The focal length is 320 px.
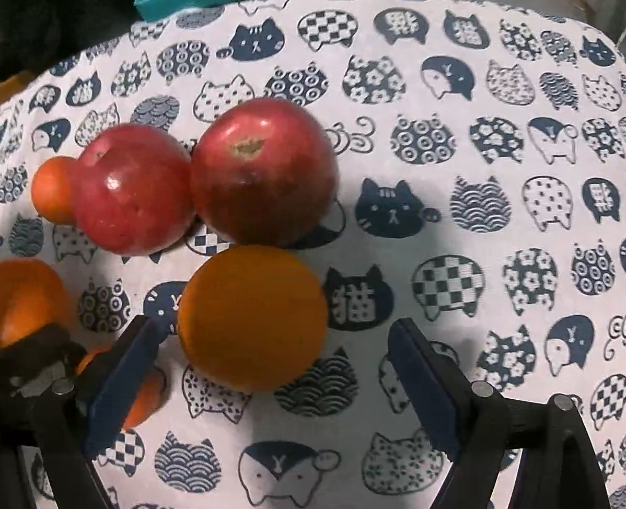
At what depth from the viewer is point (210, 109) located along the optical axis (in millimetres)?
190

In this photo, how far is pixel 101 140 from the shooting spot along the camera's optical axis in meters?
0.126

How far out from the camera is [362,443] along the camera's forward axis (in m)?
0.137

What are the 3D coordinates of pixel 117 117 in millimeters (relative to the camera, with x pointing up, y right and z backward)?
(101, -143, -191)

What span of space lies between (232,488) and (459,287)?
6.17 inches

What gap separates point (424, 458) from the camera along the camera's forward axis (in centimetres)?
13.2

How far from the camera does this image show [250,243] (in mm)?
141

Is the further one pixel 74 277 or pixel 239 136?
pixel 74 277

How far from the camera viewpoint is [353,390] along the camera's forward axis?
14.8cm

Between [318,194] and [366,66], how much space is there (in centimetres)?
11.0

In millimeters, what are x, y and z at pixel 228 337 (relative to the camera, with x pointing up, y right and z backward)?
(-31, -30, -112)

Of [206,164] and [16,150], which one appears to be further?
[16,150]

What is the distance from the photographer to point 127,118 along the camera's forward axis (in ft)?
0.628

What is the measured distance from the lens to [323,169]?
0.136 metres

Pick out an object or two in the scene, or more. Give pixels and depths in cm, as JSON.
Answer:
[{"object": "cat-print cloth", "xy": [522, 212], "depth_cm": 16.4}, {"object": "held orange", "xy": [20, 303], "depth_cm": 10.1}, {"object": "apples", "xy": [132, 188], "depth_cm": 12.2}]

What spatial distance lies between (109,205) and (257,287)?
7.7 cm

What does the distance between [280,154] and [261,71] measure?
0.109 m

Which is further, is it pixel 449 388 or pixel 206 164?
pixel 206 164
